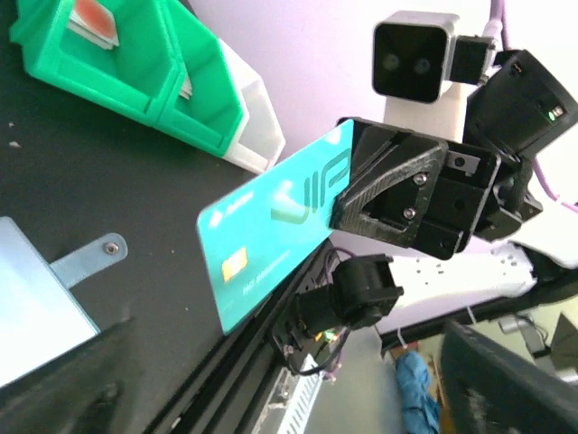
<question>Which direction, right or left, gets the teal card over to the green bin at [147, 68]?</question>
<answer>left</answer>
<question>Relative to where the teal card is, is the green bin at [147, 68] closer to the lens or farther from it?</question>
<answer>farther</answer>
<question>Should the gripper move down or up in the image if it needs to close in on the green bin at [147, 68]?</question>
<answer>up</answer>
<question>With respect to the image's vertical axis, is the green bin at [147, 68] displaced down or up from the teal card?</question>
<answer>up</answer>
